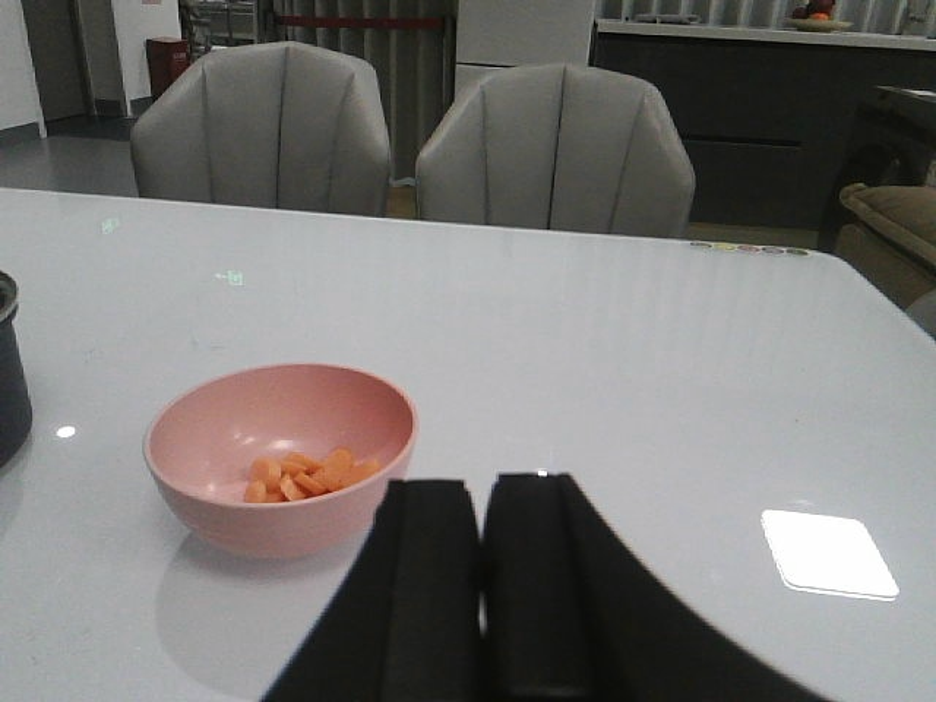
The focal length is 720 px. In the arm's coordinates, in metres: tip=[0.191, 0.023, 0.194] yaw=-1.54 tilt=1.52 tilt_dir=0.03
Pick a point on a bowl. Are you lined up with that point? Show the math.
Bowl: at (310, 408)
Spot straight below the gripper: (482, 531)
Gap right in the picture ≈ -0.097 m
Gap up in the picture ≈ 0.278 m
Picture right, in the arm's axes = (cos(yaw), sin(yaw)) = (cos(-1.54), sin(-1.54)) = (0.031, -1.000)
Picture up, in the arm's axes = (-sin(yaw), cos(yaw)) = (1.000, 0.031)
Move = gap right · picture right + gap up · picture up = -0.097 · (0.031, -1.000) + 0.278 · (1.000, 0.031) = (0.275, 0.106) m
New position = tip + move = (0.191, 0.023) + (0.275, 0.106) = (0.466, 0.129) m
Length of the move = √(0.275² + 0.106²) = 0.295 m
Lined up (within 0.02 m)? 0.295 ≥ 0.02, so no
